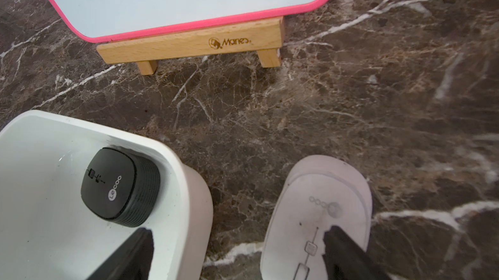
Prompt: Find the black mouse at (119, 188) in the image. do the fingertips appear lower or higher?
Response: Lower.

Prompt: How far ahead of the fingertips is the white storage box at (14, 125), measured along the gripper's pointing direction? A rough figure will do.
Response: About 13cm.

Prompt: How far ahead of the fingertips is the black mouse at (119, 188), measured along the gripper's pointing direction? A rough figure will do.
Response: About 8cm.

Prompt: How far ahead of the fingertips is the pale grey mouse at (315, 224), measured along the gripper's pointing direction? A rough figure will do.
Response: About 3cm.

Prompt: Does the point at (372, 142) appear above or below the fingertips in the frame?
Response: Above.

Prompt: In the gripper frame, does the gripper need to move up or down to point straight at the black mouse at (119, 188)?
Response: Down.

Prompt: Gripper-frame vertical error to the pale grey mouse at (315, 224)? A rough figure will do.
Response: Down 3cm.

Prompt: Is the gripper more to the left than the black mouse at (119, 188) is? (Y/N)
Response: N.

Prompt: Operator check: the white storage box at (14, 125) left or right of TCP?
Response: Left.

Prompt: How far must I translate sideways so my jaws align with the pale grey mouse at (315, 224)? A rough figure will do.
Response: Right 5cm.

